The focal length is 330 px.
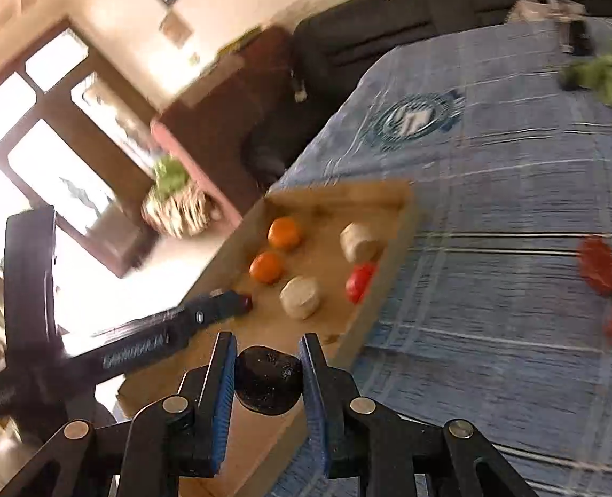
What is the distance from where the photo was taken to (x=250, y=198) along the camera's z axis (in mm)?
1709

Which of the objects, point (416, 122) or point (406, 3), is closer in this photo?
point (416, 122)

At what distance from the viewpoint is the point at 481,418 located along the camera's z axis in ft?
0.503

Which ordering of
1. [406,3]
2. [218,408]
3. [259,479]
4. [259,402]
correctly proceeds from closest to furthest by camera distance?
[218,408], [259,402], [259,479], [406,3]

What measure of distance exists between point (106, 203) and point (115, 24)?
1848 millimetres

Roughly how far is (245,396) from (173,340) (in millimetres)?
60

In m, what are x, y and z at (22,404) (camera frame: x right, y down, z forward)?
(-0.128, 0.073, 0.095)

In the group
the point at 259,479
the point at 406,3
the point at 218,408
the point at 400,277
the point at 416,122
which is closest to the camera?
the point at 218,408

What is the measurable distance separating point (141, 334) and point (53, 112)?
11.621ft

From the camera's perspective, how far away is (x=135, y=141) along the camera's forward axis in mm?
3003

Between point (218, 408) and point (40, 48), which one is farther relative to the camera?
point (40, 48)

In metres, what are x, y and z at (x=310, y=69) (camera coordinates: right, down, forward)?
(0.048, -0.941, 1.540)

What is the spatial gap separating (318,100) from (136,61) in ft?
7.478

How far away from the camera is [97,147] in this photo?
271.7cm

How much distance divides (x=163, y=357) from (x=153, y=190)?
2.640m

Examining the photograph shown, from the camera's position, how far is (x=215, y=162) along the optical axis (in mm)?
1529

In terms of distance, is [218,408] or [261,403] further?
[261,403]

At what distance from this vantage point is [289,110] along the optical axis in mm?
1552

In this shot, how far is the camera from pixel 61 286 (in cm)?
264.6

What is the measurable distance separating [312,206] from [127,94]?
3.513 m

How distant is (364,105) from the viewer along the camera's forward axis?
50.9 centimetres

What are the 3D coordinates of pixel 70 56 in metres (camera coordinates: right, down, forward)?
(-2.385, -2.086, 2.336)

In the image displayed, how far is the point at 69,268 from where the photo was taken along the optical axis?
270.2 centimetres
